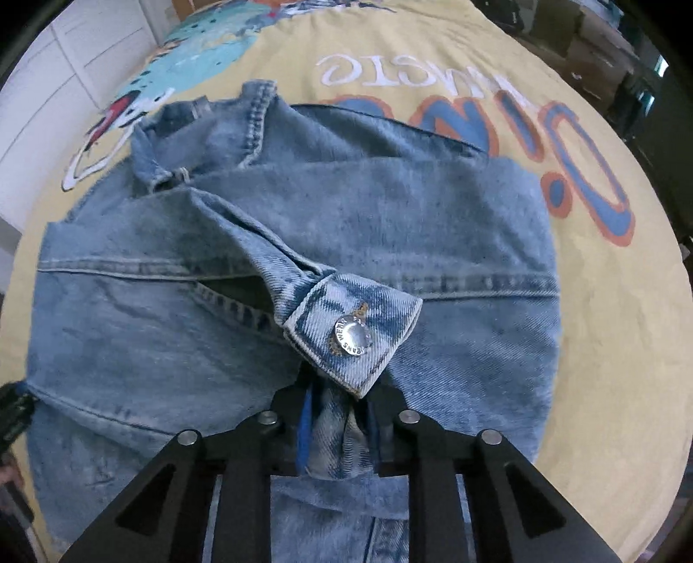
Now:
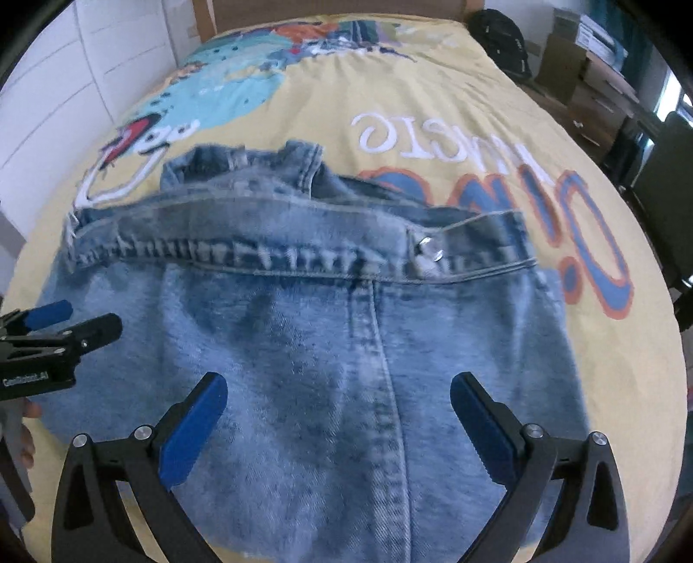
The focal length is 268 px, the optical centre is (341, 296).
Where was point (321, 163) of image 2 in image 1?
[274, 96]
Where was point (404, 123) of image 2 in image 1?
[371, 60]
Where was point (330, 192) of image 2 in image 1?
[283, 119]
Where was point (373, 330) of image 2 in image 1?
moved
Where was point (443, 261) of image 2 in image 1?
moved
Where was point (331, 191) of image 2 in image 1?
[283, 119]
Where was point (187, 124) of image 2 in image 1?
[163, 93]
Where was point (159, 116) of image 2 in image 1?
[138, 92]
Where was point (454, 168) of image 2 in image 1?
[419, 91]
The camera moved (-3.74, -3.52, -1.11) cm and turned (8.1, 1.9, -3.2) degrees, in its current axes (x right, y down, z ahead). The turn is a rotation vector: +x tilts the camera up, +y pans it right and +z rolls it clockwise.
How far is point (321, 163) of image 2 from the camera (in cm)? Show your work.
Same point in image 1: (274, 96)
Lens distortion: too large to triangulate
Estimated depth ≈ 20.9 cm
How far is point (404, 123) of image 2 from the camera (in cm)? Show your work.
Same point in image 1: (371, 60)
Lens distortion: too large to triangulate
Estimated depth ≈ 29.5 cm
